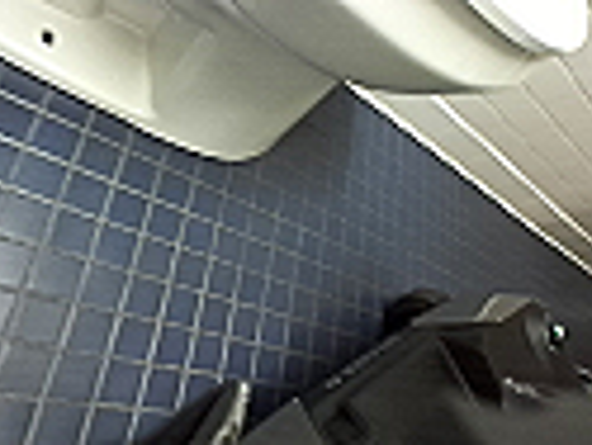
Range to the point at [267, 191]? It's roughly 717 mm from the lens.
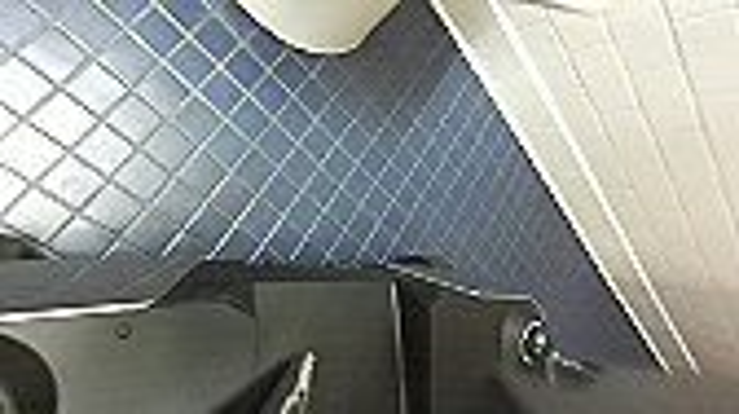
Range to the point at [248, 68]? It's roughly 587 mm from the lens.
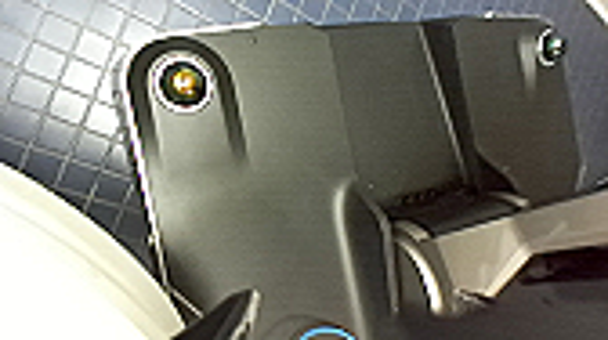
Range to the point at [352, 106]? It's roughly 429 mm from the lens.
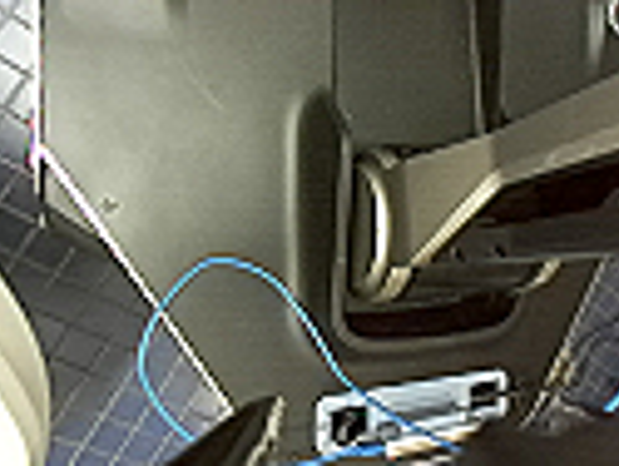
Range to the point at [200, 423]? It's roughly 715 mm from the lens.
